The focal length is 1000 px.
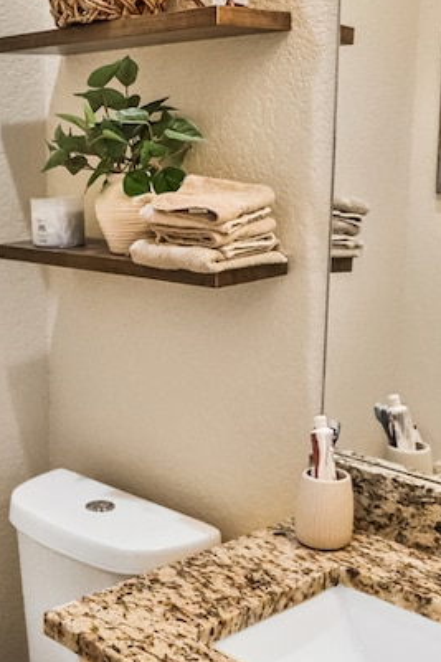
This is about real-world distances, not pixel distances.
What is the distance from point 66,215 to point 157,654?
93cm

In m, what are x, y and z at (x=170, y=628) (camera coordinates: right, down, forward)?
(-0.06, 0.37, 1.22)

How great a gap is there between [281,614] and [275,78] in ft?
2.63

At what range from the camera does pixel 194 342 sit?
177 cm

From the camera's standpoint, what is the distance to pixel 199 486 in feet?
5.90

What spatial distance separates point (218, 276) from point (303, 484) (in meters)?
0.33

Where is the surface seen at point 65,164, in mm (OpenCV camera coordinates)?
(-263, -278, 1711)

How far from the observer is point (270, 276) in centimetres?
157

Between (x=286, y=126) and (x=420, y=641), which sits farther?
(x=286, y=126)

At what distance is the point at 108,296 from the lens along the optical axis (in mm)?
1917

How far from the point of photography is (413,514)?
1.49 metres

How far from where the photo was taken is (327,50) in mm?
1528

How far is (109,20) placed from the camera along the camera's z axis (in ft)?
5.23

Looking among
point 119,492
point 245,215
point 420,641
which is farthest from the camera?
point 119,492

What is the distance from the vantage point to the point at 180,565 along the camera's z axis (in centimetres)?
141

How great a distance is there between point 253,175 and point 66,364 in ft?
2.06

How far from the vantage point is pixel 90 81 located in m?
1.68

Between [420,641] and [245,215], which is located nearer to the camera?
[420,641]

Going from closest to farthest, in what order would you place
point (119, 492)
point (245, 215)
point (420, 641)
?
point (420, 641) → point (245, 215) → point (119, 492)

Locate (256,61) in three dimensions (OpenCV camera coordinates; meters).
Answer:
(0.05, -0.41, 1.61)

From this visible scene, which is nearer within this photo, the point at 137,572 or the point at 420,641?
the point at 420,641

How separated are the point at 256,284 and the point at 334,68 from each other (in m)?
0.34

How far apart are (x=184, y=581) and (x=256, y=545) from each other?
0.60 ft
